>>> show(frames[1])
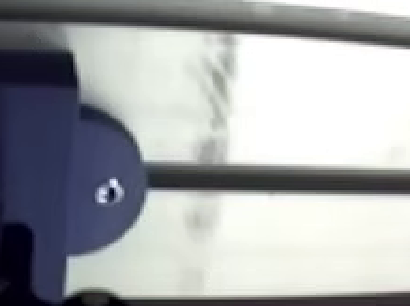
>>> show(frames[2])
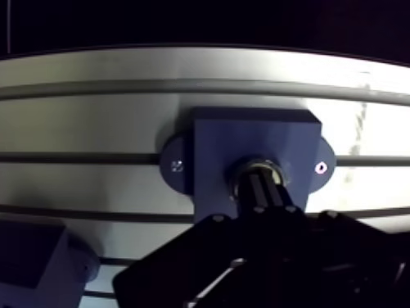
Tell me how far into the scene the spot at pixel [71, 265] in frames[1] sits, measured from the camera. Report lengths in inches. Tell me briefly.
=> Around 8.6 in.
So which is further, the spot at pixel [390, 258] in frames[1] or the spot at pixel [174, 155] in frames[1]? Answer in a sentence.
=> The spot at pixel [390, 258] in frames[1] is deeper.
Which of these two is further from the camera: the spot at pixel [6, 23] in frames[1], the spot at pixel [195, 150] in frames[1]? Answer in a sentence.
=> The spot at pixel [195, 150] in frames[1] is more distant.
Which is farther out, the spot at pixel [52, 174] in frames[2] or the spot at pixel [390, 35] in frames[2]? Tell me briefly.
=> The spot at pixel [52, 174] in frames[2].
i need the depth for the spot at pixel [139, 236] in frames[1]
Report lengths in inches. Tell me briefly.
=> Close to 8.6 in.
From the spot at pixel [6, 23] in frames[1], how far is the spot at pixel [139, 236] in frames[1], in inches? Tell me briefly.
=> Around 3.1 in.
